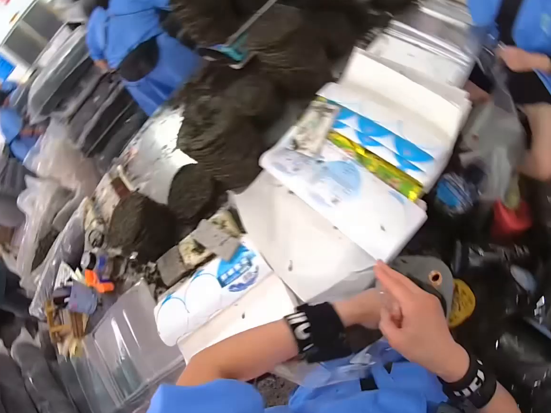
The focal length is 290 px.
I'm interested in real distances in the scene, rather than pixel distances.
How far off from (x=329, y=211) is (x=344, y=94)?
37.9cm

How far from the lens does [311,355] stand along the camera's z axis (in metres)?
0.390

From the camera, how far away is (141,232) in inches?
34.47

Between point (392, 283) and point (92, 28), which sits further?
point (92, 28)

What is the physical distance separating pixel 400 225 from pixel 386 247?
0.207 feet

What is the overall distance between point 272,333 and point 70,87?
80.54 inches

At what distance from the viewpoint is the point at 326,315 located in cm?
37.6

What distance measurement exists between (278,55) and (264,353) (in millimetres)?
798

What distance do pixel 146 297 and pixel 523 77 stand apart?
1739mm

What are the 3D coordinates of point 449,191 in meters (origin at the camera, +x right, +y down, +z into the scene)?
(0.686, -0.053, 0.998)

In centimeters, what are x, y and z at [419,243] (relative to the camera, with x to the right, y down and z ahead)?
(69.7, 18.6, 128.1)

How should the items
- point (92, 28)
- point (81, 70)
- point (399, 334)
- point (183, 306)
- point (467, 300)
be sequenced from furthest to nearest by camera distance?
point (81, 70) > point (92, 28) > point (467, 300) > point (183, 306) > point (399, 334)

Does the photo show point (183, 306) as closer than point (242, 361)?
No

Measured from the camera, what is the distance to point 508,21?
0.569m

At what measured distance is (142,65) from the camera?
3.848 ft

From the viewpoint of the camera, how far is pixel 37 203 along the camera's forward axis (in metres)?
1.271

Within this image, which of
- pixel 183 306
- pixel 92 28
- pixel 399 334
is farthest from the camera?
pixel 92 28

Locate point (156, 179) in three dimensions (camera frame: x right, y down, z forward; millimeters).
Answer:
(-514, -114, 1186)

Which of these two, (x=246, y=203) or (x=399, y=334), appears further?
(x=246, y=203)

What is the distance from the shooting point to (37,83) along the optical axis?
57.81 inches

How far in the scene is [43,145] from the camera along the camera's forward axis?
1.741 m

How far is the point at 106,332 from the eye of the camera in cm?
94.0

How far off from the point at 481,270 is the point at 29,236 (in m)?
2.355
